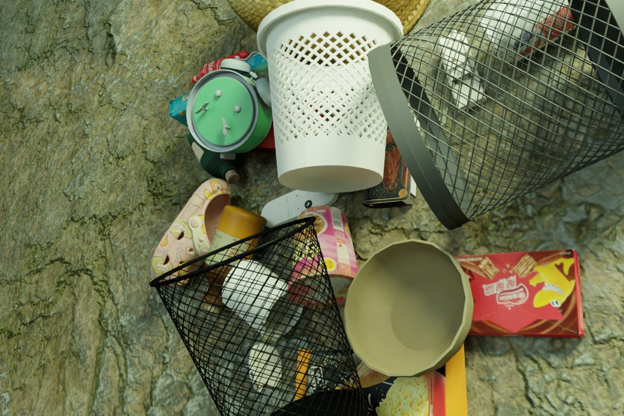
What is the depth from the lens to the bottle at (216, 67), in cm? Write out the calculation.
Edge pixels: (190, 79), (247, 51)
True span across the line of sight ≈ 11.7 cm
Apparent span = sqrt((247 - 190)^2 + (79 - 51)^2) = 64 px
Focal length ≈ 550 px
Depth = focal length * true span / apparent span = 550 * 11.7 / 64 = 100.5 cm
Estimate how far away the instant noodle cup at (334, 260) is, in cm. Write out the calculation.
Edge pixels: (300, 213), (344, 304)
True span across the line of sight ≈ 13.2 cm
Apparent span = sqrt((344 - 300)^2 + (304 - 213)^2) = 101 px
Depth = focal length * true span / apparent span = 550 * 13.2 / 101 = 71.9 cm
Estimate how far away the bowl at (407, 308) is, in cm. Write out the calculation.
Edge pixels: (410, 239), (409, 376)
True span across the line of sight ≈ 15.3 cm
Apparent span = sqrt((410 - 409)^2 + (376 - 239)^2) = 137 px
Depth = focal length * true span / apparent span = 550 * 15.3 / 137 = 61.4 cm
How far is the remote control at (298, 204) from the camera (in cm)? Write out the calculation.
Edge pixels: (266, 222), (338, 194)
True span across the line of sight ≈ 11.5 cm
Apparent span = sqrt((338 - 266)^2 + (222 - 194)^2) = 77 px
Depth = focal length * true span / apparent span = 550 * 11.5 / 77 = 82.1 cm
